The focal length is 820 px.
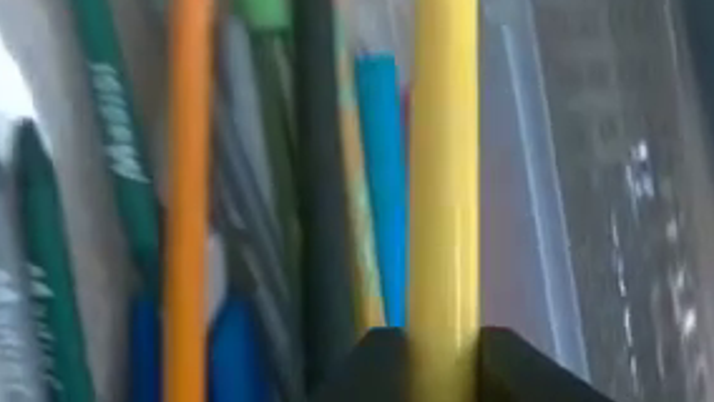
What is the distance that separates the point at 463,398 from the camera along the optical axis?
3.77 inches

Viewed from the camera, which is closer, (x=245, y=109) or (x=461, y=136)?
(x=461, y=136)

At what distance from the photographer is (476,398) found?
95 millimetres

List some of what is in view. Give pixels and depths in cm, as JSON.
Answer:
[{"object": "supply box", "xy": [302, 141], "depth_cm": 17.6}]

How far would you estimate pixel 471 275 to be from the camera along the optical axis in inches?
3.96

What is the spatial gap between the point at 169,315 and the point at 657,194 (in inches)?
7.72

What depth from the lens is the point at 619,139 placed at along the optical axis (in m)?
0.274

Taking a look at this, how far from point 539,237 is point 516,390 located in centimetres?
11.4

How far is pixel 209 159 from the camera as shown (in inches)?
6.08

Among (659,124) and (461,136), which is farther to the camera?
(659,124)

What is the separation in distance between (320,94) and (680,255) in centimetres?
17.3

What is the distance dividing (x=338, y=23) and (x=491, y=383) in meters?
0.115

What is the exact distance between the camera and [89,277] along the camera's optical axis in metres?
0.159

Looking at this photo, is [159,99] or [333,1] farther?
[333,1]

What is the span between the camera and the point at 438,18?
109 mm

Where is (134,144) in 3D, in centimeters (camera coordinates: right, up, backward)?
(-4.2, 1.1, -15.5)

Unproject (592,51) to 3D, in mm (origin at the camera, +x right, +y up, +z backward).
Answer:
(77, 49, -267)

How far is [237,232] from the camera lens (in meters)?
0.168
